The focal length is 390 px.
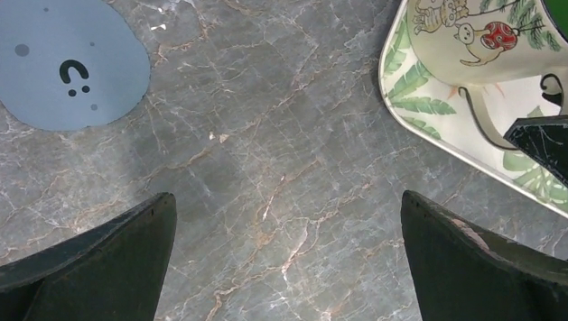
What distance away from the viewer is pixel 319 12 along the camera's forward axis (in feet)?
0.90

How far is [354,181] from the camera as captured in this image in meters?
0.29

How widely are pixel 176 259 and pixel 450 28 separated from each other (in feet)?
0.77

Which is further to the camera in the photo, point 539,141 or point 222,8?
point 222,8

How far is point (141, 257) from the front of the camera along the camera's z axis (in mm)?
116

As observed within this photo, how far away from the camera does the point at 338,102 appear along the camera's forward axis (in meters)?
0.28

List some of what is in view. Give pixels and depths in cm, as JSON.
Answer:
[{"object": "blue coaster", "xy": [63, 57], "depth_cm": 22.4}]

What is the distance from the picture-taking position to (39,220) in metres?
0.23

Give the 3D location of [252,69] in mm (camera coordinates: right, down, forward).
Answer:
(-21, -61, 261)

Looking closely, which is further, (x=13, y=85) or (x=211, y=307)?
(x=211, y=307)

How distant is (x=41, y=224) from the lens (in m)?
0.23

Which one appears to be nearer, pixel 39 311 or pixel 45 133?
pixel 39 311

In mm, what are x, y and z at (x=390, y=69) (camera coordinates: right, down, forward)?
(80, -68, 290)

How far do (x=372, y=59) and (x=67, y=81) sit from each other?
8.03 inches

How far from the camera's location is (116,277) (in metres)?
0.10

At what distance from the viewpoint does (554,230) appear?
1.172 feet

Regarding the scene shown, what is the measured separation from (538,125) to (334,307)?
0.595ft

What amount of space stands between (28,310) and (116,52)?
0.20 metres
